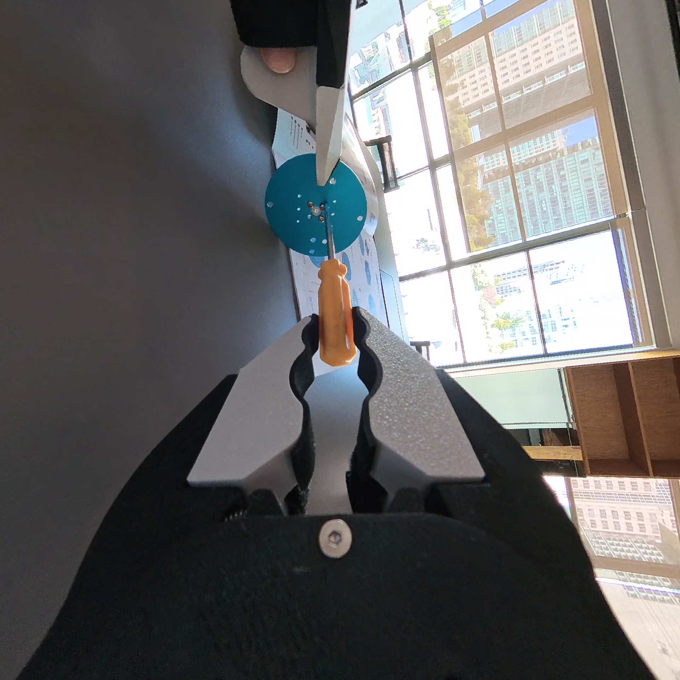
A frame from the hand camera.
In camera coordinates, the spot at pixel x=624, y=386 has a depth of 2.4 meters.
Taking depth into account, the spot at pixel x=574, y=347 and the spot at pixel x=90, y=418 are 3.8 meters apart.
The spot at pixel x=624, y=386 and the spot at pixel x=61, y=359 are 3.4 meters apart.
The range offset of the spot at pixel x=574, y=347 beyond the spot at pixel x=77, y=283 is 2.8 meters.
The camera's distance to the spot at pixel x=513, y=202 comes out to 3.1 meters.
